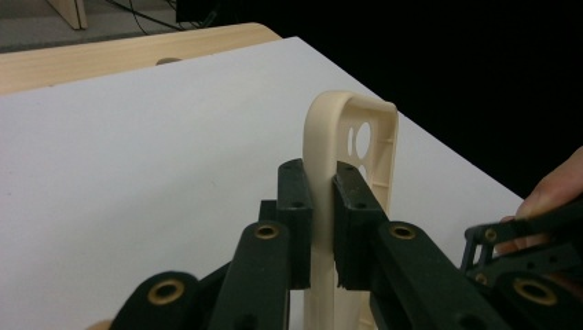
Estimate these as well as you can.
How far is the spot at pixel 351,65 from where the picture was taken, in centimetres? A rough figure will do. The camera is 107 cm from the spot at pixel 351,65.
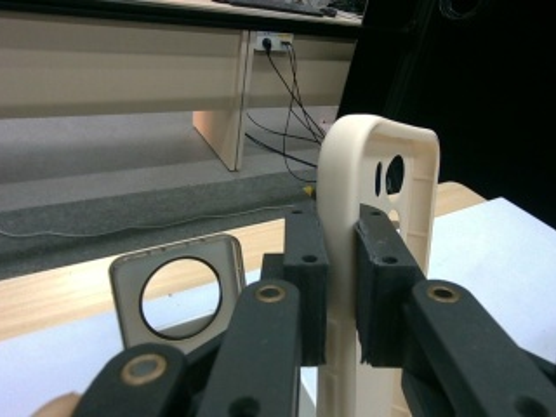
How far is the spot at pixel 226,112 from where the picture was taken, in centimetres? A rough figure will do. The camera is 179 cm from the spot at pixel 226,112.
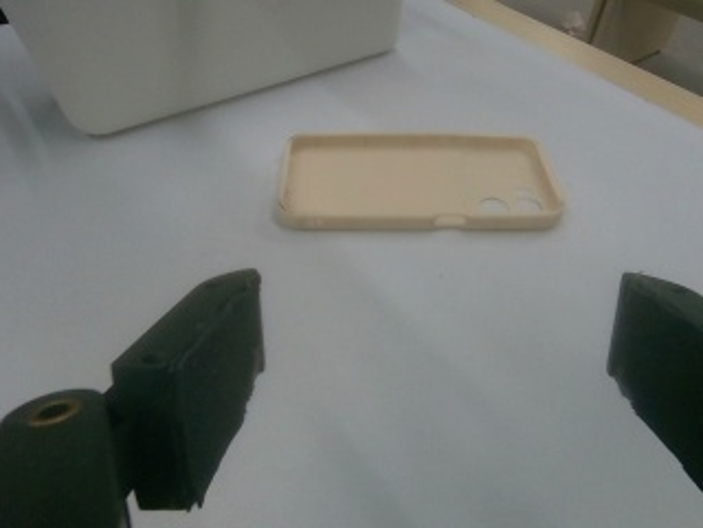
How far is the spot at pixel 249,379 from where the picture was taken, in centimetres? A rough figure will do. The camera is 9 cm from the spot at pixel 249,379.
